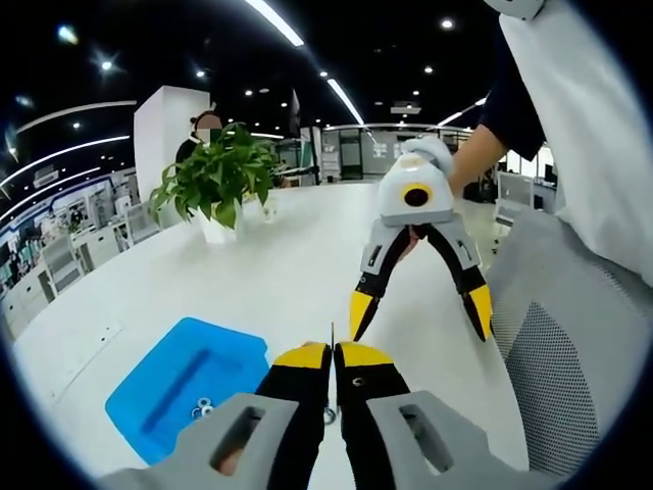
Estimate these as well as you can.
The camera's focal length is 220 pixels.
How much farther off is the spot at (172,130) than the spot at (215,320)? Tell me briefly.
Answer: Subtracting the depth of the spot at (215,320) from that of the spot at (172,130) gives 1884mm.
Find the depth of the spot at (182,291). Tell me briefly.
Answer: From the lens, the spot at (182,291) is about 349mm away.
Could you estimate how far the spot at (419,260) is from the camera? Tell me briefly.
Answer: The z-distance from the camera to the spot at (419,260) is 405mm.
